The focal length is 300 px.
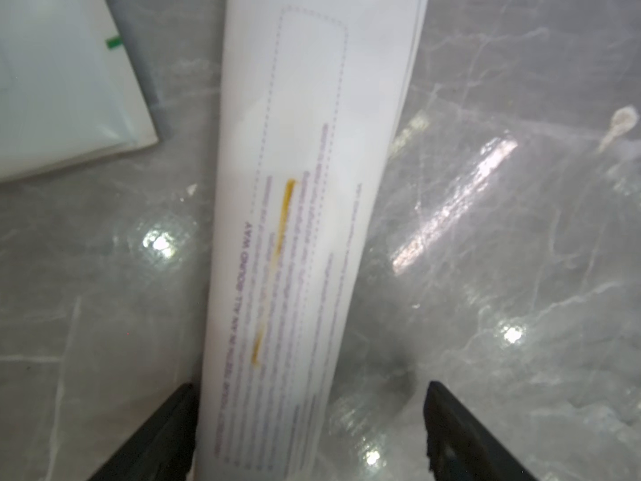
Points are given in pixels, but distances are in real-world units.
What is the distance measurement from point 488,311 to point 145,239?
0.109 meters

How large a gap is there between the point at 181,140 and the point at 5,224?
5.3cm

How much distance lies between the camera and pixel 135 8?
7.1 centimetres

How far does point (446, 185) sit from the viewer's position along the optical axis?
0.295 ft

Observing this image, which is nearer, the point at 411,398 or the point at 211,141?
the point at 211,141

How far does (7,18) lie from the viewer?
6.1cm

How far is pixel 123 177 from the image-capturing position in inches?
3.14

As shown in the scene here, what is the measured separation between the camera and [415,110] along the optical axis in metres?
0.084

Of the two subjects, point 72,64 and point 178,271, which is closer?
point 72,64

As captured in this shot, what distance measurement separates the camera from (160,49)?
0.241ft

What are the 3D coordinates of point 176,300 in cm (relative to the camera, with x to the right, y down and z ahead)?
(-4.3, 1.7, 8.9)

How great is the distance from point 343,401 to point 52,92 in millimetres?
114

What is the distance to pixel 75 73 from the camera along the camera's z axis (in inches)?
2.61

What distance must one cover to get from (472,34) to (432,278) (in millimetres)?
66

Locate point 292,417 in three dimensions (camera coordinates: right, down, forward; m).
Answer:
(-0.008, 0.048, 0.088)

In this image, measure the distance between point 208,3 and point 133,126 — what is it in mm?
34

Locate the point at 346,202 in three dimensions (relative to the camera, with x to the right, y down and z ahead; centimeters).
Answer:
(0.7, -0.9, 7.9)

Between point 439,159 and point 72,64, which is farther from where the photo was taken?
point 439,159

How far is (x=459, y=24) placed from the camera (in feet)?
0.261

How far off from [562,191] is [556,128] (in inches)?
0.71

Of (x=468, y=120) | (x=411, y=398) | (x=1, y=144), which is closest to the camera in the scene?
(x=1, y=144)

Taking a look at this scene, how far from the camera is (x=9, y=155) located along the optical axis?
6.5cm

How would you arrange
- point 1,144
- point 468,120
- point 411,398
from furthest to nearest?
point 411,398 > point 468,120 > point 1,144
